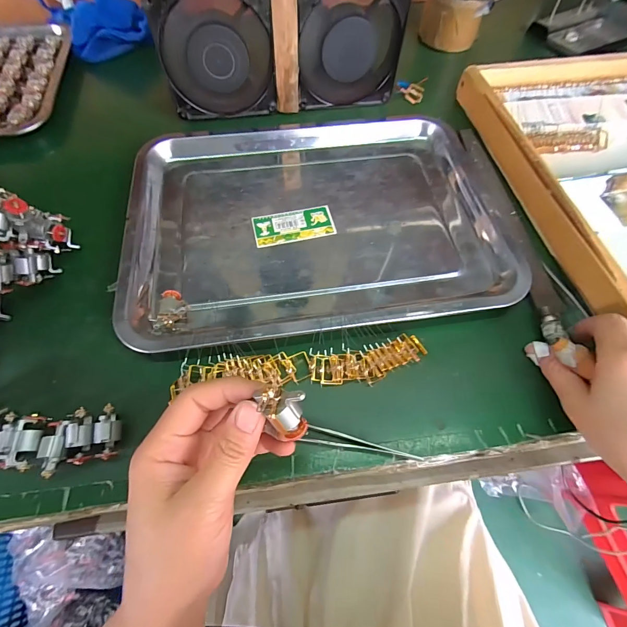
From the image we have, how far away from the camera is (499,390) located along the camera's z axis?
0.871 ft

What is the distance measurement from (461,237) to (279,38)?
0.281 m

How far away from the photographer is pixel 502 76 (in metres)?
0.416

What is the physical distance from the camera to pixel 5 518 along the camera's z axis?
22.4 cm

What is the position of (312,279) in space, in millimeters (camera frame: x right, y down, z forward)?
(-1, -31, 311)

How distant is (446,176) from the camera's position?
1.244ft

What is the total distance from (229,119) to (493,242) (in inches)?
13.40

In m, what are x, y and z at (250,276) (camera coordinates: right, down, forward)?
(-0.058, -0.034, 0.314)

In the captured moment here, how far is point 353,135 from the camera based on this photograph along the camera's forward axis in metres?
0.398

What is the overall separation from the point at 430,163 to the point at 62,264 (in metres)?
0.394

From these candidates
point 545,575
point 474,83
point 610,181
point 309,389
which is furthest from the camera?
point 545,575

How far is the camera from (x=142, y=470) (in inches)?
6.59

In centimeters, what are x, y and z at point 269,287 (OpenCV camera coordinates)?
(-3.9, -2.3, 30.5)

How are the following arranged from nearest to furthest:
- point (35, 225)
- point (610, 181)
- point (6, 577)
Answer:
point (35, 225)
point (610, 181)
point (6, 577)

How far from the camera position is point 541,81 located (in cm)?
42.0

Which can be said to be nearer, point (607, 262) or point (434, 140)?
point (607, 262)

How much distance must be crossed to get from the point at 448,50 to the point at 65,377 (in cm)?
63.4

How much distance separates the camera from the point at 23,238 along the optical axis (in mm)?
286

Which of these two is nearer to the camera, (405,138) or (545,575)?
(405,138)

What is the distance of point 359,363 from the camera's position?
0.260 meters

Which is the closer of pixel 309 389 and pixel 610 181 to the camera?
pixel 309 389

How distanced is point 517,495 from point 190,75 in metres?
1.145

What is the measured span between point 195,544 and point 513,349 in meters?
0.261
